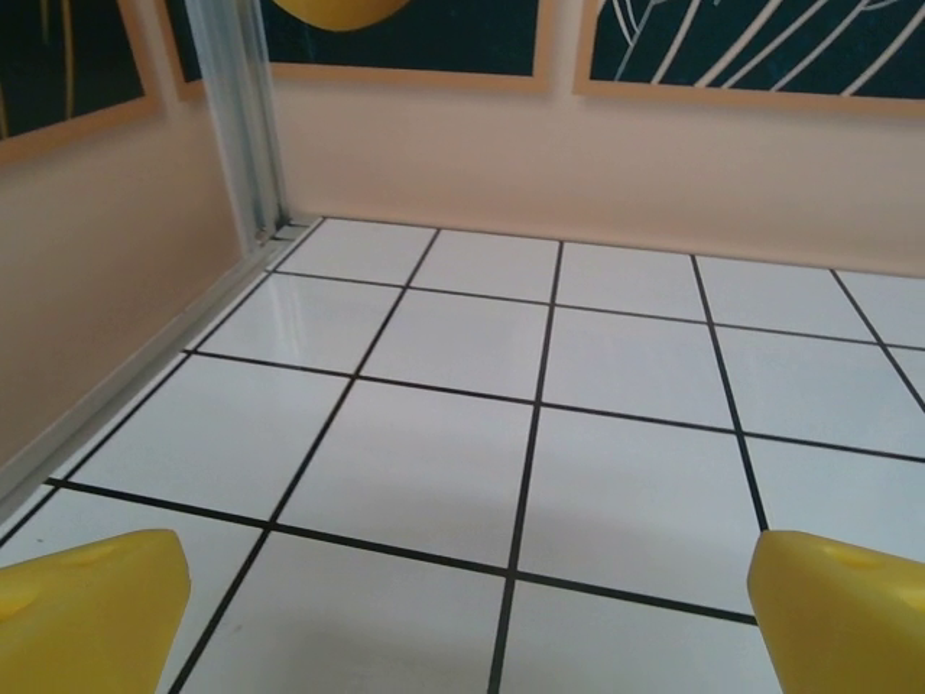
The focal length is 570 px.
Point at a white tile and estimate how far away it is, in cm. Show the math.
Location: (325, 618)
Edges: (227, 614), (497, 614)
Span in the image = 497 - 227 = 270 px
Physical span ≈ 9.6 cm
Depth = focal length · physical span / span in the image = 570 · 9.6 / 270 = 20.3 cm
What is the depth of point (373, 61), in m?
0.447
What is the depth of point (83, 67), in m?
0.336
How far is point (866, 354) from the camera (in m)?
0.335
